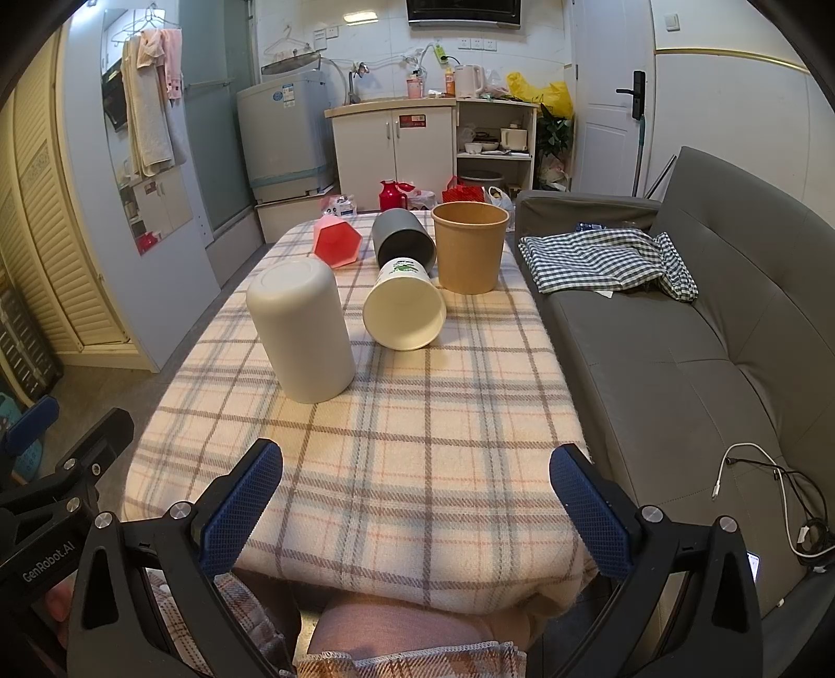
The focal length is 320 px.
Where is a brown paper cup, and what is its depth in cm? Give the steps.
Pixel: (469, 246)
Edge pixels: (436, 247), (502, 247)
Size in the image = 502 - 436 = 66 px
True size: about 7.2 cm
Depth = focal length * true size / size in the image = 320 * 7.2 / 66 = 34.9 cm
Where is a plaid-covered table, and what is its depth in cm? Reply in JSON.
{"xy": [417, 417], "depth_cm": 24.1}
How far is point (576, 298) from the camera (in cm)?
70.4
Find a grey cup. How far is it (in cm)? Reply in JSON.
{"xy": [403, 240], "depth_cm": 36.6}
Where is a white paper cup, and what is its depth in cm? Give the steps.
Pixel: (404, 308)
Edge pixels: (371, 289), (442, 324)
Size in the image = sqrt((442 - 371)^2 + (324 - 289)^2) = 79 px
True size: about 7.1 cm
Depth = focal length * true size / size in the image = 320 * 7.1 / 79 = 28.8 cm
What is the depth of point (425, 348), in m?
0.300
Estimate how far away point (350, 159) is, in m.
1.648
